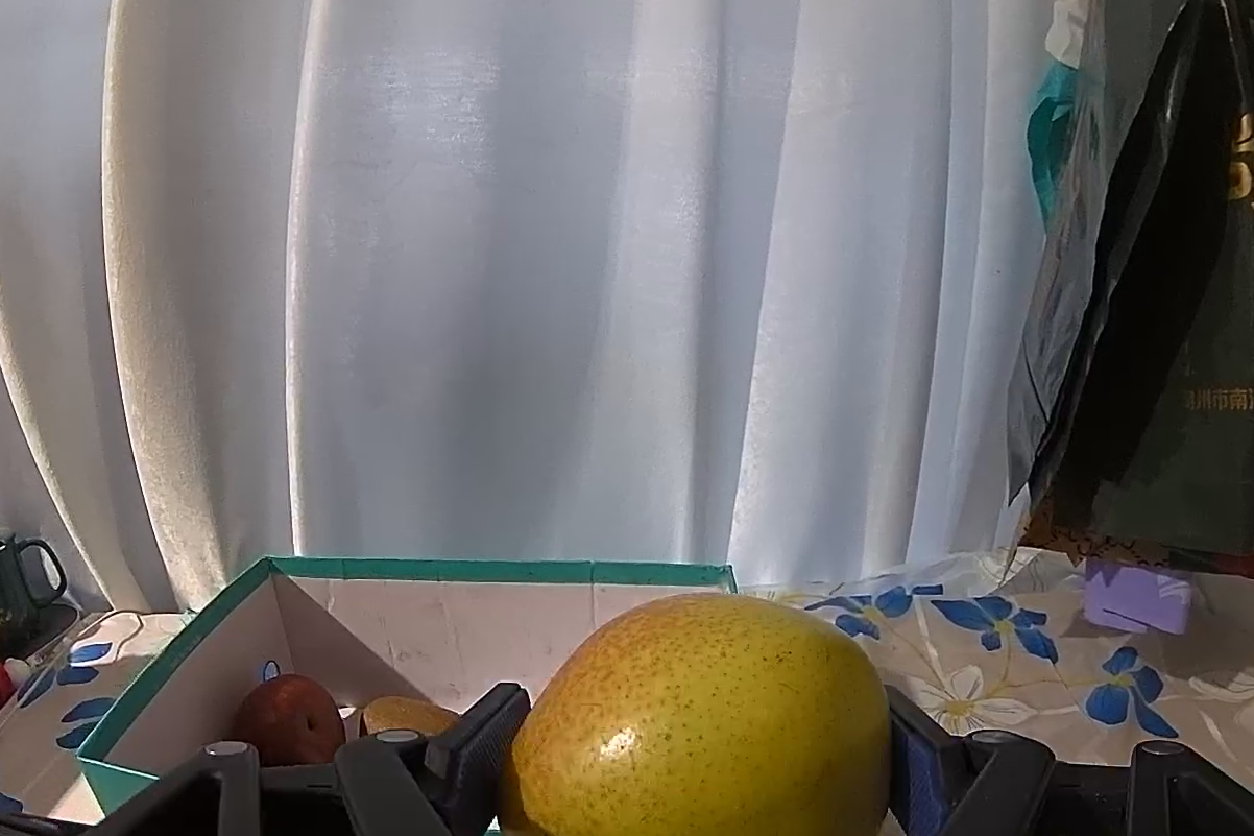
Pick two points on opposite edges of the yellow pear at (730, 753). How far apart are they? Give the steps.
True size ≈ 5.5 cm
Edge pixels: (510, 753), (889, 753)
Size in pixels = 889 − 510 = 379 px
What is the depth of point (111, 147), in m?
0.372
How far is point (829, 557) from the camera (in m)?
0.630
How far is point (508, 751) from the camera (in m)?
0.112
